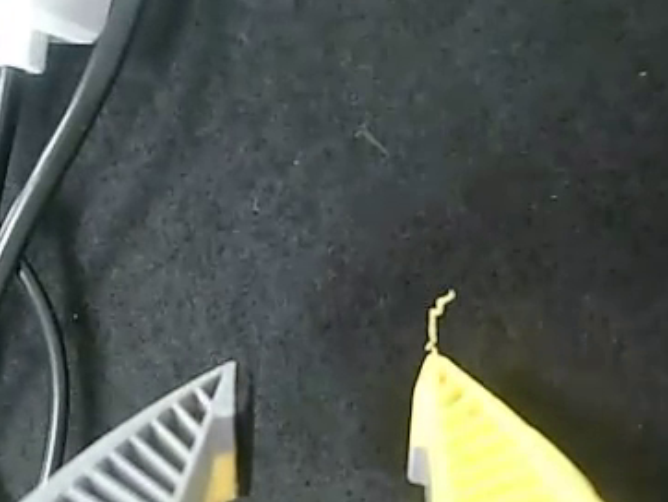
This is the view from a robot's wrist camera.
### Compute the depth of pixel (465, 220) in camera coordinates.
0.139 m

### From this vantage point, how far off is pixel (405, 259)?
0.141 m

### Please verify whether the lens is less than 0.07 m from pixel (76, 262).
no

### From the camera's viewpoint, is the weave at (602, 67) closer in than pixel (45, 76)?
yes

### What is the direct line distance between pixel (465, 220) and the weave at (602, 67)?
0.032 m

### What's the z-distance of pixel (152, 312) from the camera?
0.154 m

